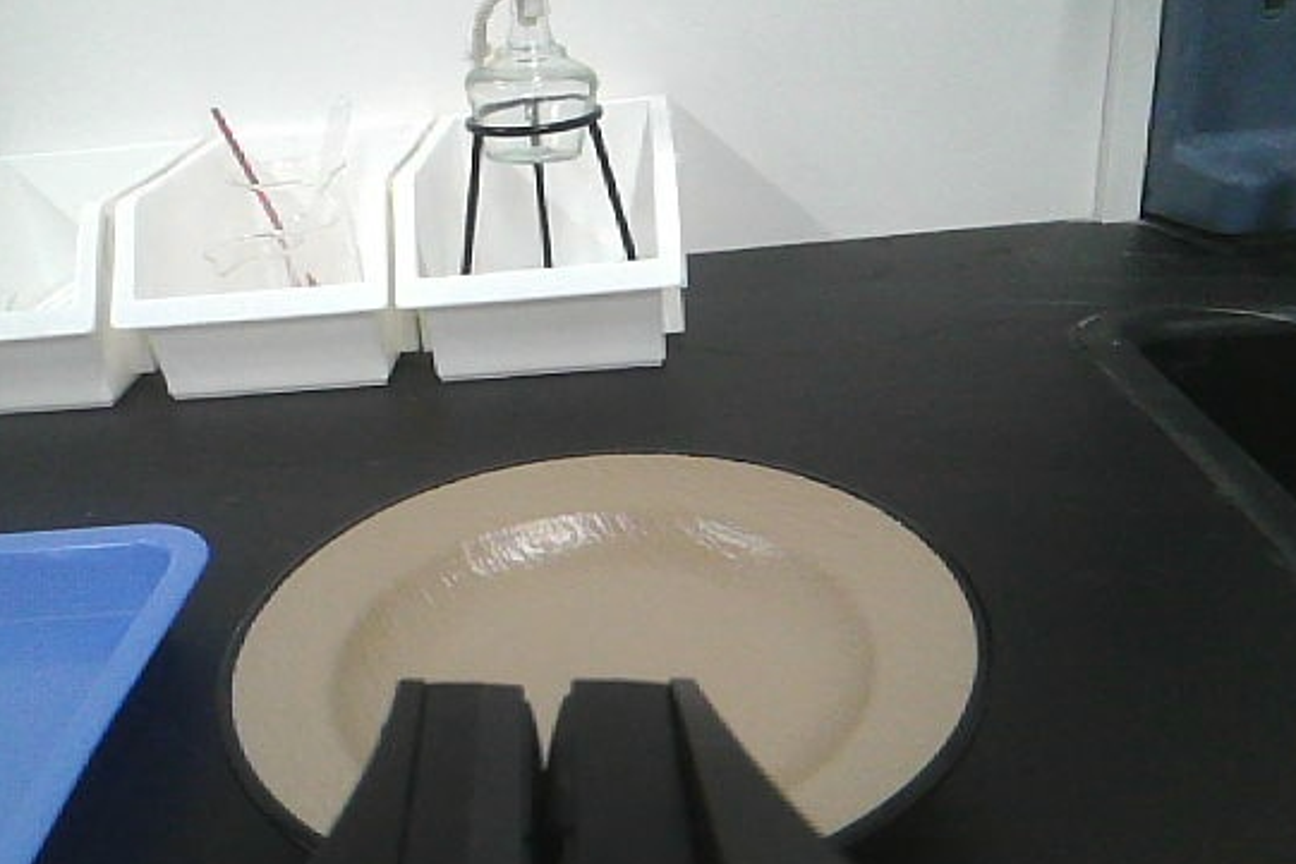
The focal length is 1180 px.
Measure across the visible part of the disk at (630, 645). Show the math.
Real span ≈ 21.9 cm
Edge pixels: (240, 645), (978, 645)
Apparent span = 978 - 240 = 738 px
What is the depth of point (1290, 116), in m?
0.742
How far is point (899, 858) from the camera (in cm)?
33.0
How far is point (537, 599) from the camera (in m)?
0.414
